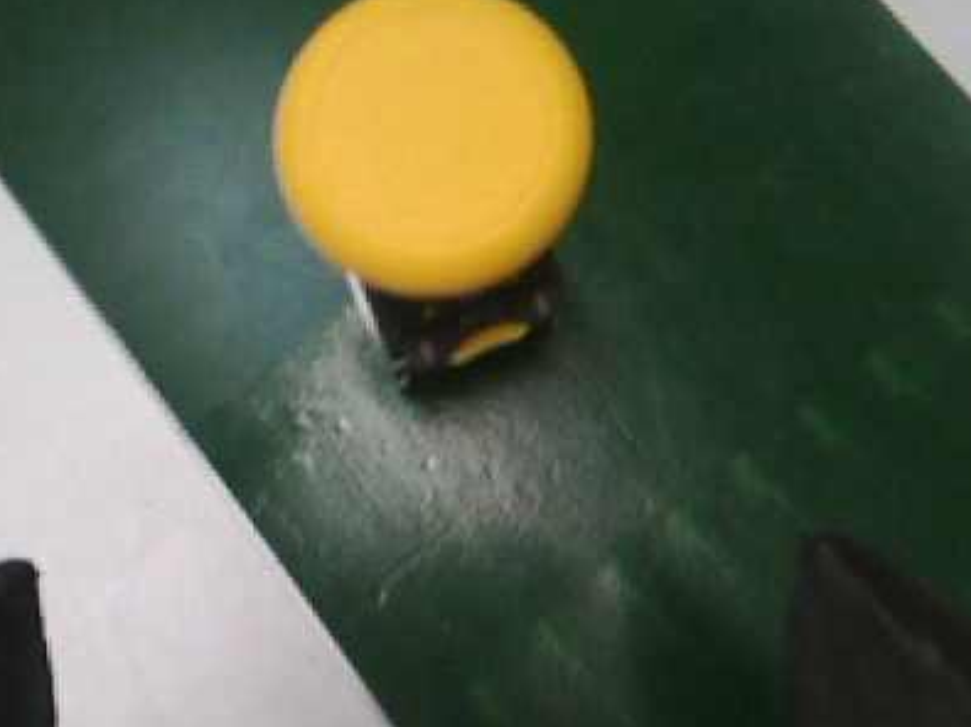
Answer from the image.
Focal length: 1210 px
the green conveyor belt near <844, 322> depth - 0.211m
the green conveyor belt near <844, 322> left or right of hand - Right
lateral and vertical fingertip move to the yellow button near <433, 133> - 0.001m to the left / 0.042m up
the yellow button near <433, 133> observed depth - 0.134m
